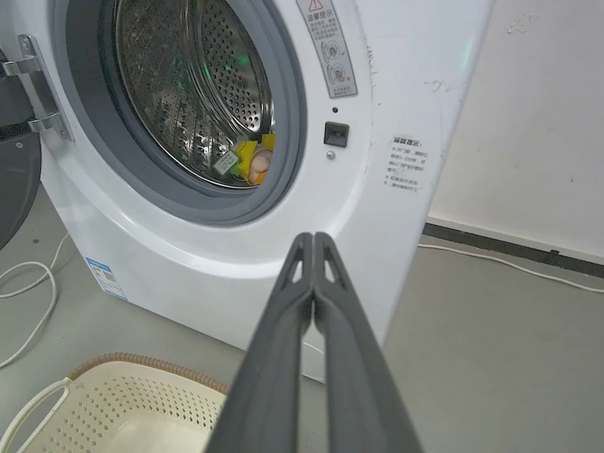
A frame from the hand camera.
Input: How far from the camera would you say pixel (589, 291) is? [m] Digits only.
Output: 0.738
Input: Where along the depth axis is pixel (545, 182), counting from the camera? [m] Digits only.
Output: 0.705
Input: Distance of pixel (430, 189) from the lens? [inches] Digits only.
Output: 10.5
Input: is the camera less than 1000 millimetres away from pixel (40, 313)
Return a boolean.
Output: true
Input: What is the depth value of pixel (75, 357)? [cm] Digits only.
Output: 61.7
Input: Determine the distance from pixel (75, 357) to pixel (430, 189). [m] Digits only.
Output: 0.732
